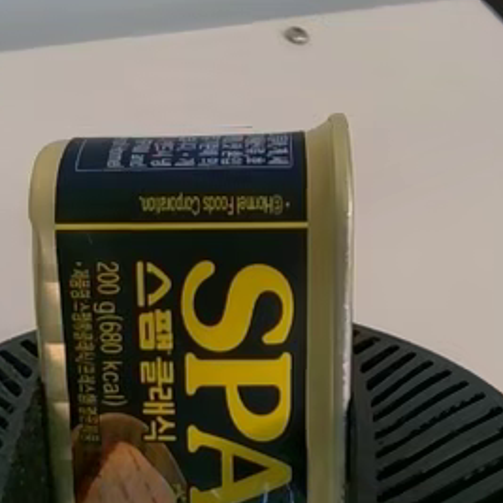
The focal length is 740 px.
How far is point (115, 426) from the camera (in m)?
0.112
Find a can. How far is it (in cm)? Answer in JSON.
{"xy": [191, 253], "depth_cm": 10.6}
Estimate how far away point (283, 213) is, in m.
0.105
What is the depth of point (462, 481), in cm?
9.2
